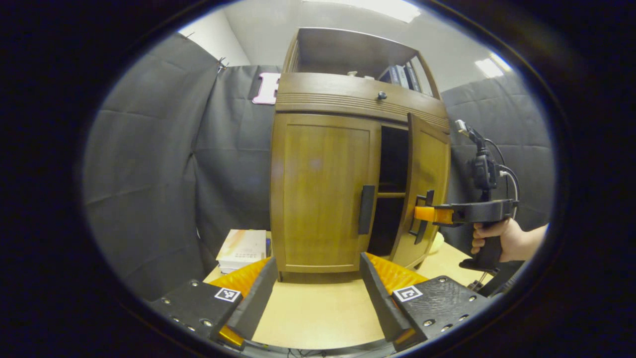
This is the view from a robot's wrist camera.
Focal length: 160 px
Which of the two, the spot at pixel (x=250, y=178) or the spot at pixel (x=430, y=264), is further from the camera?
The spot at pixel (x=250, y=178)
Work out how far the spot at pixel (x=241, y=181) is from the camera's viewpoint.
Roughly 935 mm
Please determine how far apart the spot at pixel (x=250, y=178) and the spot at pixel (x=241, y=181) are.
Roughly 61 mm
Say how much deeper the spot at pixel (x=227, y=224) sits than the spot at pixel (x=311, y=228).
Roughly 506 mm
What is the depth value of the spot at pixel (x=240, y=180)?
Roughly 933 mm
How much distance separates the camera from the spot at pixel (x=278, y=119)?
Roughly 384 mm
